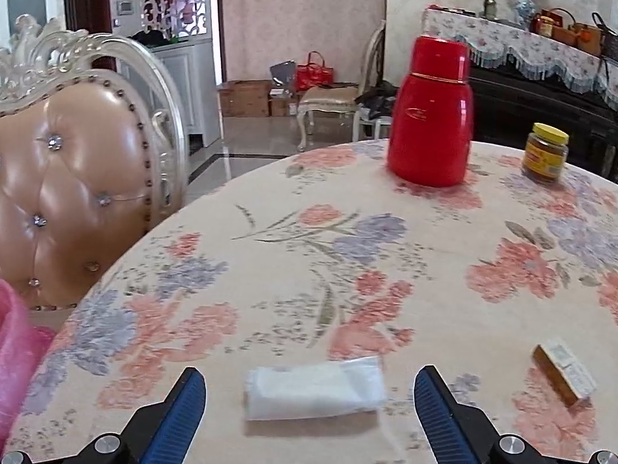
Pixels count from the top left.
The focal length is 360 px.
Putting the yellow-lidded jar at x=545, y=149 and the red flask at x=433, y=110 in a lunchbox without changing their sideways order in the image, on which side does the yellow-lidded jar at x=545, y=149 end up: right or left? Answer: right
In a depth map from this camera where larger values mean farther, would the white tissue at x=331, y=388 have a larger value than the red flask at x=433, y=110? Answer: no
If a strip of tape covers one side edge of the picture far enough to hide the red flask at x=433, y=110 but not the white tissue at x=331, y=388, which edge is it on: left or right? Answer: right
Does `assert z(the red flask at x=433, y=110) <= z(the white tissue at x=331, y=388)` pass, with z the distance along the camera's optical axis? Answer: no
Which would use up less space in a suitcase: the white tissue at x=331, y=388 or the red flask at x=433, y=110? Answer: the white tissue
To hold on to the yellow-lidded jar at x=545, y=149 with a single half-width crop, which side should I cut away, left or right? Answer: left
